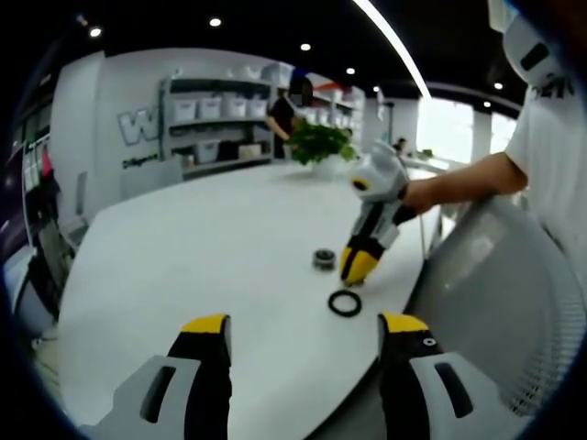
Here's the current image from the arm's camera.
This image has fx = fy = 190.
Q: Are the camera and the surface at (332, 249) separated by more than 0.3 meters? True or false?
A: True
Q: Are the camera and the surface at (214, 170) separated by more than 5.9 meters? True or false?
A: False
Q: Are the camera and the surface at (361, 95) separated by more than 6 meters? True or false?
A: False
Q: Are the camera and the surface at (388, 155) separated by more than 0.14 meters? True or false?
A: True
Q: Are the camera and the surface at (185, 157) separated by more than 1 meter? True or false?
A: True
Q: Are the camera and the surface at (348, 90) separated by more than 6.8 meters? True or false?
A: False
